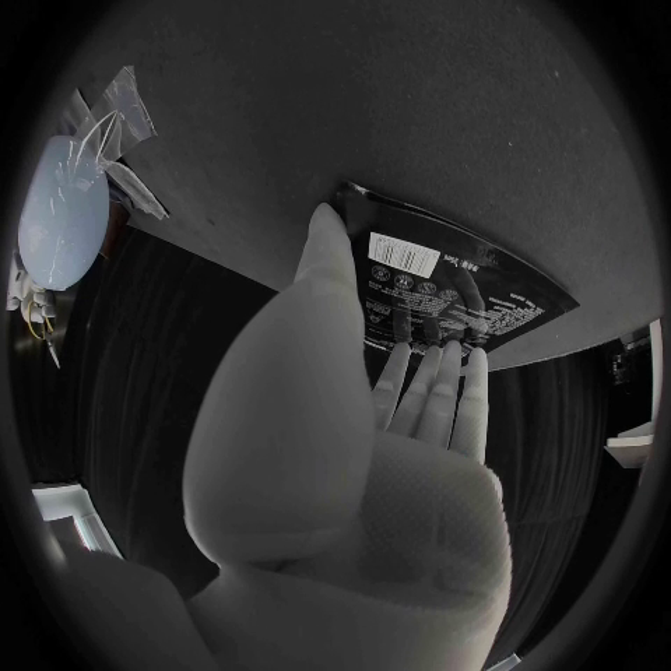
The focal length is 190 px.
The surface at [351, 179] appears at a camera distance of 9 centimeters.
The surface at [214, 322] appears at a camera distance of 64 centimeters.
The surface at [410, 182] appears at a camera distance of 7 centimeters.
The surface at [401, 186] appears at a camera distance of 8 centimeters.
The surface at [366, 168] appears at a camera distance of 8 centimeters.
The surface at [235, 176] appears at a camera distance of 11 centimeters.
